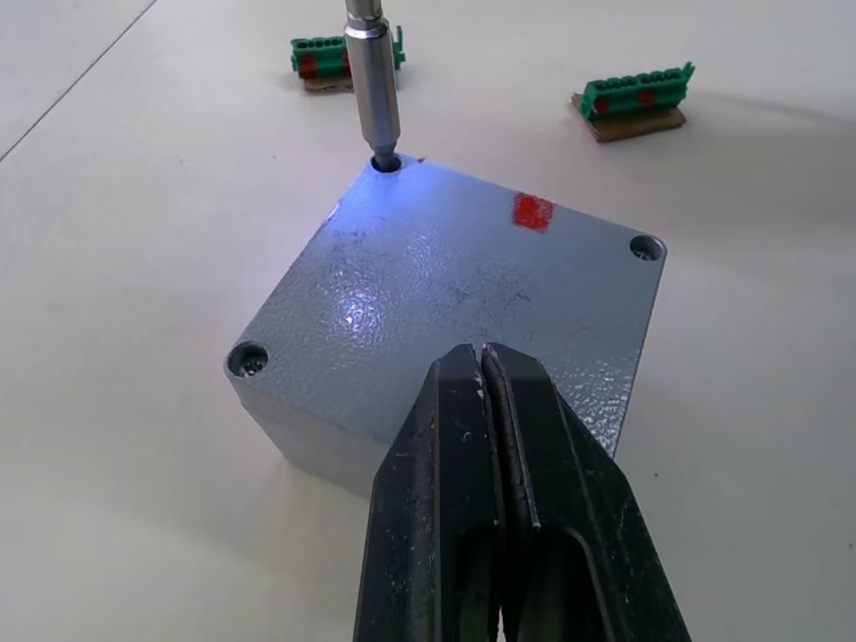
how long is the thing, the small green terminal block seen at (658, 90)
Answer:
around 0.05 metres
